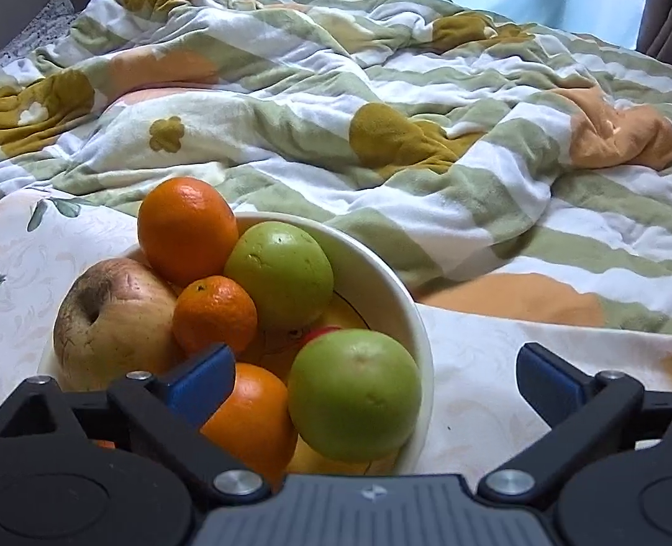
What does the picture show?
A gripper is in front of a bowl of fruit, with a rumpled striped blanket behind it.
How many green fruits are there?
There are two green fruits.
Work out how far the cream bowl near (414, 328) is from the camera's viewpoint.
About 20.1cm
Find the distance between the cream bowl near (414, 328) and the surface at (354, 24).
About 81.8cm
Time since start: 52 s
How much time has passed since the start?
52 seconds have passed since the start.
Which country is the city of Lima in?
Peru
